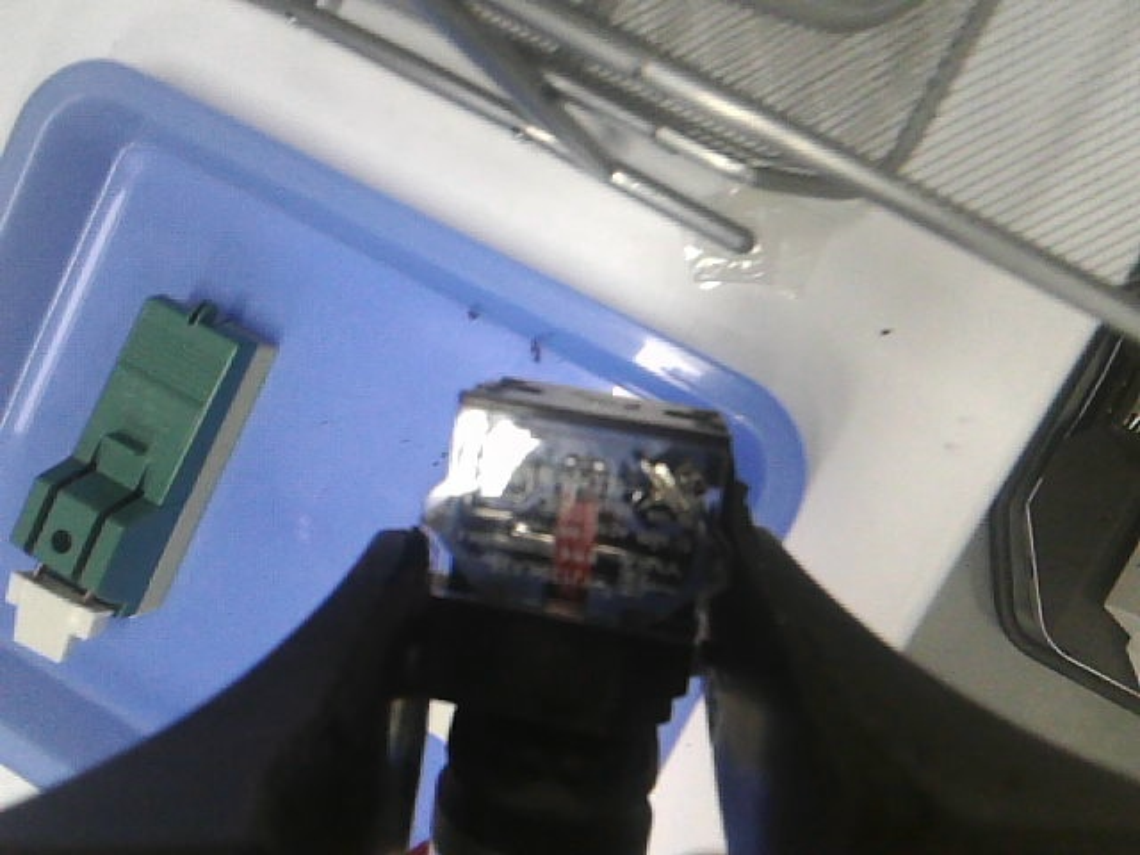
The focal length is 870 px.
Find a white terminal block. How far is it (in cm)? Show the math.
Position in the image: (54, 615)
Endpoints: (31, 648), (66, 587)
Apparent span = sqrt((66 - 31)^2 + (648 - 587)^2) = 70 px
Real span: about 2.8 cm
Distance = focal length * real span / apparent span = 870 * 2.8 / 70 = 34.8 cm
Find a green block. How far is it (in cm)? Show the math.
Position in the image: (109, 517)
Endpoints: (74, 588), (213, 309)
Apparent span = sqrt((213 - 74)^2 + (588 - 309)^2) = 312 px
Real span: about 11.2 cm
Distance = focal length * real span / apparent span = 870 * 11.2 / 312 = 31.2 cm
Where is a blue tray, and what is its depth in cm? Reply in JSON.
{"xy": [139, 195], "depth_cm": 36.1}
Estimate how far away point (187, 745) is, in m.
0.070
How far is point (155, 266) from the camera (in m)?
0.361
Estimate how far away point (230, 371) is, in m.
0.327
